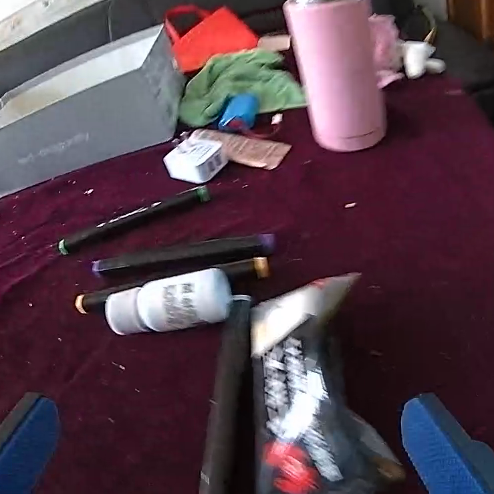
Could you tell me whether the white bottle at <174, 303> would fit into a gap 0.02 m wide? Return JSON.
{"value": false}
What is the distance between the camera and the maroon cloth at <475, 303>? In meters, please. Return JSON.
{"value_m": 0.213}
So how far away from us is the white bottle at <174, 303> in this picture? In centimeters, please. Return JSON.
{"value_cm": 24.4}
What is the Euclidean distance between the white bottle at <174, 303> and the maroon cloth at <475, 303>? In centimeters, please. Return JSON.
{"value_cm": 18.2}
